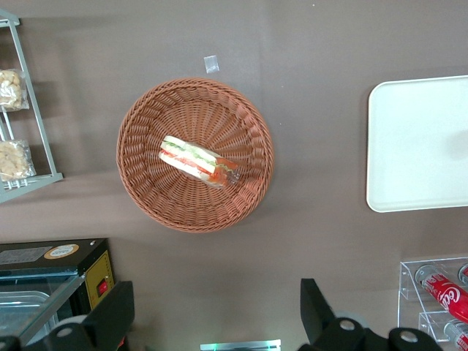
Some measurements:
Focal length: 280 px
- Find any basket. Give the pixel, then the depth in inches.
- x=146, y=190, 23 inches
